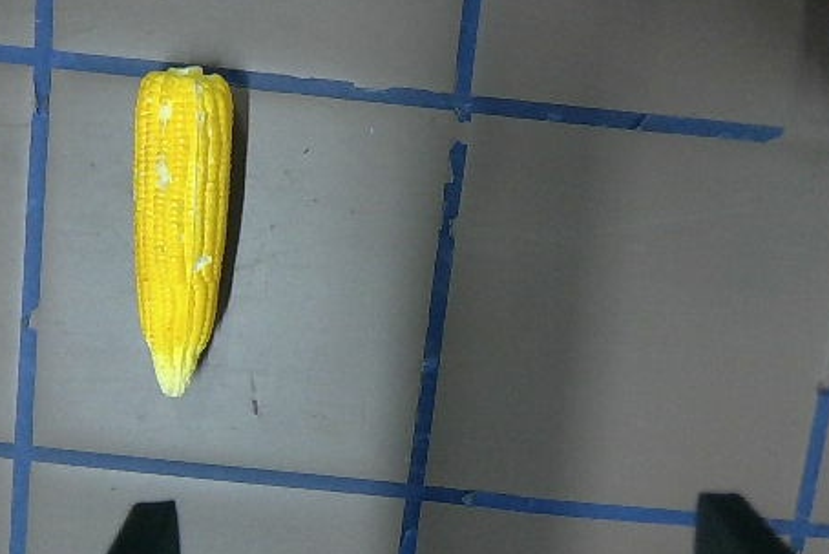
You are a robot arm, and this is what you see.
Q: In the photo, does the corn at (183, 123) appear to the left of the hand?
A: Yep.
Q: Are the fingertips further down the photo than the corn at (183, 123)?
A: Yep.
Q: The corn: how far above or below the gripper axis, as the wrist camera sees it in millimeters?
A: 74 mm up.
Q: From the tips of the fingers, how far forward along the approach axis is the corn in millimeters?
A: Approximately 292 mm.
